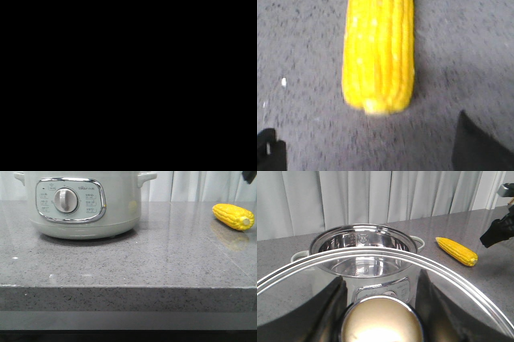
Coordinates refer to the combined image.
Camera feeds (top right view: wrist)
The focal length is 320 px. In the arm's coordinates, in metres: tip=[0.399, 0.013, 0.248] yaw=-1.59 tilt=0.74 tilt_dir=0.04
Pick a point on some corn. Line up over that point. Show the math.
Corn: pixel (379, 24)
Going straight down, the gripper lands at: (379, 168)
Gap right in the picture: about 0.004 m
Gap up in the picture: about 0.093 m
Picture right, in the arm's axes = (cos(yaw), sin(yaw)) = (cos(-1.59), sin(-1.59)) = (-0.019, -1.000)
Picture up, in the arm's axes = (-sin(yaw), cos(yaw)) = (1.000, -0.019)
Move = gap right * picture right + gap up * picture up = 0.004 * (-0.019, -1.000) + 0.093 * (1.000, -0.019) = (0.093, -0.006) m
New position = tip + move = (0.399, 0.013) + (0.093, -0.006) = (0.492, 0.007) m
Length of the move = sqrt(0.093^2 + (-0.006)^2) = 0.093 m
Lined up already (within 0.02 m)? 0.093 >= 0.02, so no
